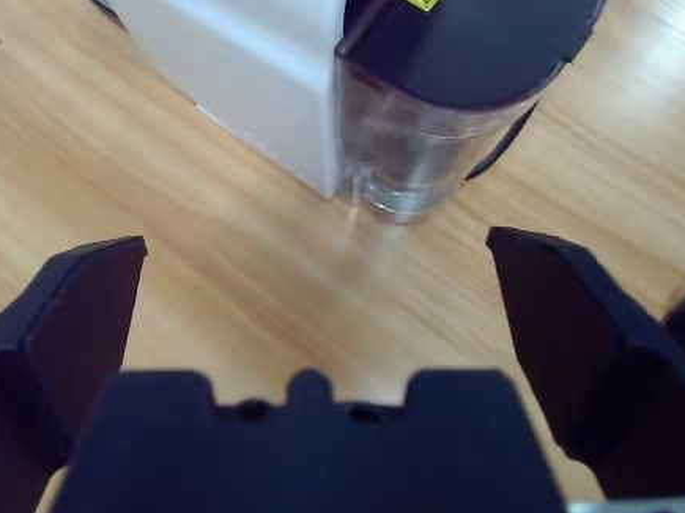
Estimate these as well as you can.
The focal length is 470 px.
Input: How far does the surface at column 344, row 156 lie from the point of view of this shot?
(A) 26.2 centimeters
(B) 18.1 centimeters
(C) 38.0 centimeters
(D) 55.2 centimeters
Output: A
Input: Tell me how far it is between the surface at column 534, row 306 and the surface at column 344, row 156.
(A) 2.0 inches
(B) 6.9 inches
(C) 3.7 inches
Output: B
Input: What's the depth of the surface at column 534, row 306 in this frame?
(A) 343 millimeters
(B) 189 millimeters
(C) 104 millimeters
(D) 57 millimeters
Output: C
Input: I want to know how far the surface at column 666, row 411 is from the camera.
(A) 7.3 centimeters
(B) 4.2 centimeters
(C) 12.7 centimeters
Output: A
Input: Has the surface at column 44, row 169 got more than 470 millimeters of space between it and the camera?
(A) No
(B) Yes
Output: A
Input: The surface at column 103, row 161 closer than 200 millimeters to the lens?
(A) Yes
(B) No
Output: B
